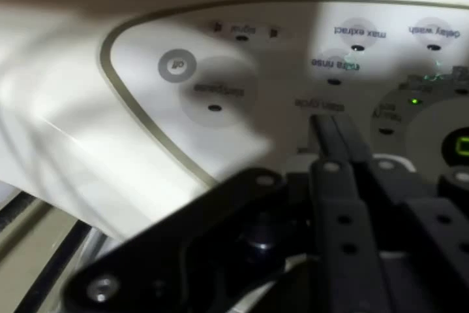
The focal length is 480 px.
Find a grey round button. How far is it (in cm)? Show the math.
Location: (176, 64)
Edge pixels: (158, 65), (196, 65)
Span in pixels = 196 − 158 = 38 px
Physical span ≈ 1.9 cm
Distance from the camera = focal length × physical span ÷ span in pixels = 480 × 1.9 ÷ 38 = 24.0 cm
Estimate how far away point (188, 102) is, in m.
0.224
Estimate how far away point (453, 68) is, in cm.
22.3
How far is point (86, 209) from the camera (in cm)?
24.7
